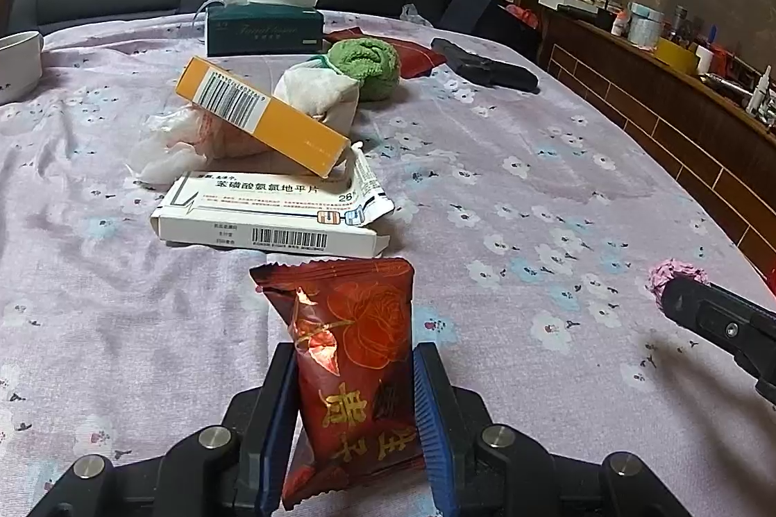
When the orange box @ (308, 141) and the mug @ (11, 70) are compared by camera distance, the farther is the mug.
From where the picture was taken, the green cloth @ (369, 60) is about 357 mm away.
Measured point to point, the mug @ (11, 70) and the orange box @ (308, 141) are 377 mm apart.
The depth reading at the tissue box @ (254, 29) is 455 mm.
